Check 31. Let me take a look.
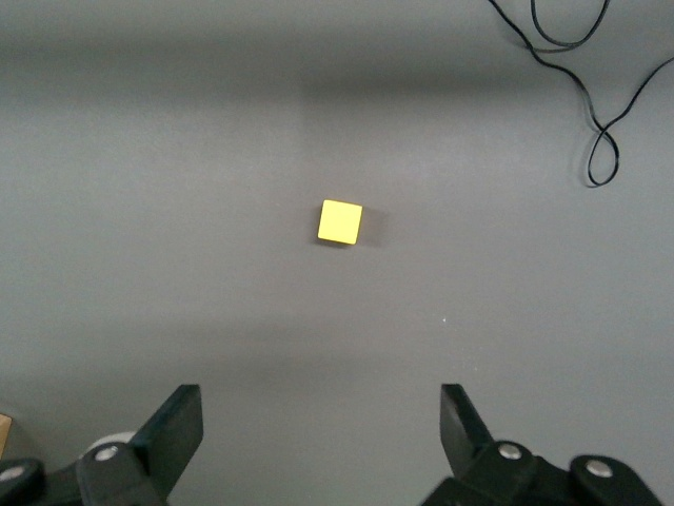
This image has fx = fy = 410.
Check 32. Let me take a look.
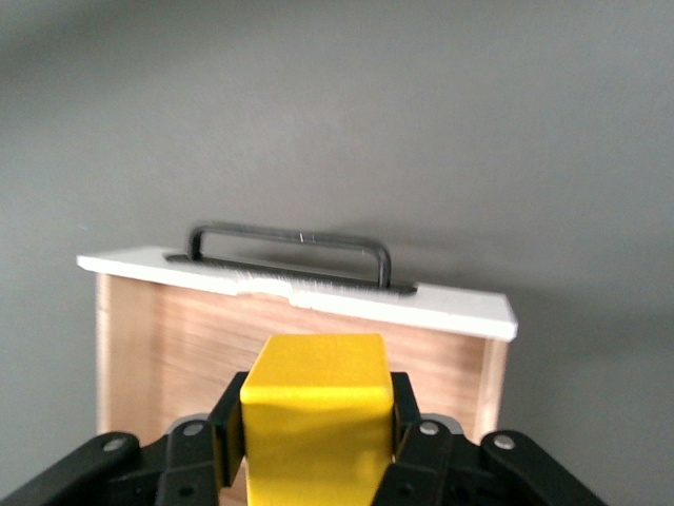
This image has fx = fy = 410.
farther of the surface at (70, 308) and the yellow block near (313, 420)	the surface at (70, 308)
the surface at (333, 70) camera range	40.6 cm
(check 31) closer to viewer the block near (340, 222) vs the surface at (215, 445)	the block near (340, 222)
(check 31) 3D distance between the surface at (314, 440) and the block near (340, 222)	33.5 cm
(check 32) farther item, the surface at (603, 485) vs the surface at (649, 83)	the surface at (603, 485)
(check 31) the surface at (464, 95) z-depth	54.7 cm
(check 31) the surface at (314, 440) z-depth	61.3 cm
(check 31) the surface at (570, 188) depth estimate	55.1 cm
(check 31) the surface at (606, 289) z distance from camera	56.2 cm
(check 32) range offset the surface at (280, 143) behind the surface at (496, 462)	33.5 cm
